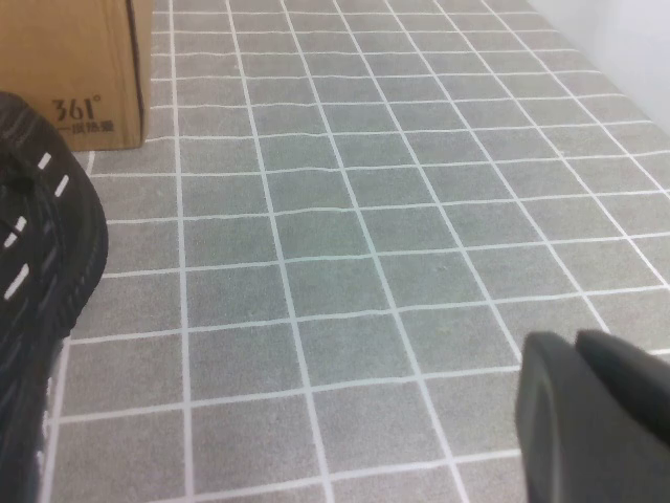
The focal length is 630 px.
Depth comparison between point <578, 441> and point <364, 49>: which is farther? Looks like point <364, 49>.
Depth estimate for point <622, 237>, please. Somewhere near 0.366 m.
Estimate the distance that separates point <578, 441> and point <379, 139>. Approximately 0.362 m.
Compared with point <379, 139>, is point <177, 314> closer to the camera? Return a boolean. true
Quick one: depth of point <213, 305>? 0.296 m.
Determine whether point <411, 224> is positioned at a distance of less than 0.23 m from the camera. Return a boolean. false
